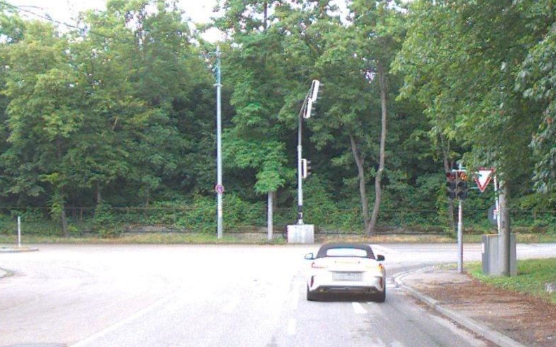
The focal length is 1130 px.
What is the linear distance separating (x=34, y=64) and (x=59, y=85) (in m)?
2.08

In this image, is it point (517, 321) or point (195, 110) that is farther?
point (195, 110)

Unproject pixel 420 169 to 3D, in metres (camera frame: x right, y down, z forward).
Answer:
(8.18, -0.20, 64.48)

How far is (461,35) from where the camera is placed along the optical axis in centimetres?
2606

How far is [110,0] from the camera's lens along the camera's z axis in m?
61.5

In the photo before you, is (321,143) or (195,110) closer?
(321,143)

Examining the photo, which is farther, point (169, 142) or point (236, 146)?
point (169, 142)

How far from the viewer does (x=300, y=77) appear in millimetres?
65431

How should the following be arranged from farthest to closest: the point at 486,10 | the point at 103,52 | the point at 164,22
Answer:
1. the point at 164,22
2. the point at 103,52
3. the point at 486,10

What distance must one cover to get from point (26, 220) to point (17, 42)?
34.5ft

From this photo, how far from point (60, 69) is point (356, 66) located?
16137 mm

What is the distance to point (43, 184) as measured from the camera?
209 feet

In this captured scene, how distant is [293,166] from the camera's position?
65.6 meters

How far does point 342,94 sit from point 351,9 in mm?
4743

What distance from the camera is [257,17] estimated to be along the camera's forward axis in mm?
65059

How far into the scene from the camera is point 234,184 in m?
64.5

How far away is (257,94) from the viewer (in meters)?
61.9

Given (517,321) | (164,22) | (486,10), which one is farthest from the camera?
(164,22)

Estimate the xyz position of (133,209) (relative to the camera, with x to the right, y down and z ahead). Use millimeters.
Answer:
(-8098, 1969, 64518)

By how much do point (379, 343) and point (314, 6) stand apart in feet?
152

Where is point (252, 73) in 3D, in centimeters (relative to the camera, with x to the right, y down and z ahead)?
(-137, -519, 6284)

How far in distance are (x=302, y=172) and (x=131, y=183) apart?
10.9 meters

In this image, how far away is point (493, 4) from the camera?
918 inches
